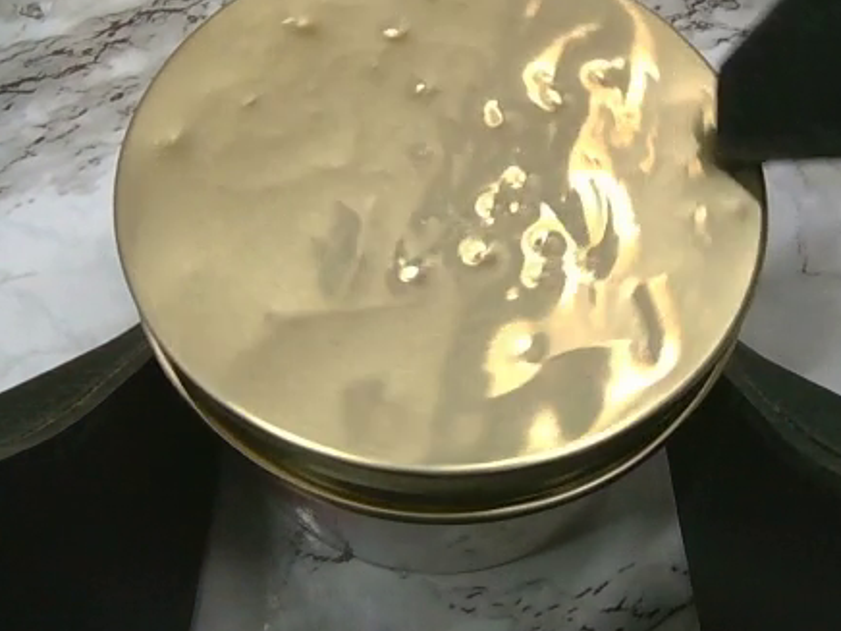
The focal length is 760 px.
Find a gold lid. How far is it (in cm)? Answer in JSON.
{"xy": [434, 234], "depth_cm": 9.1}
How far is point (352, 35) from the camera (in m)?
0.104
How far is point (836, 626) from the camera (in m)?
0.074
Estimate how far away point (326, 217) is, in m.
0.092
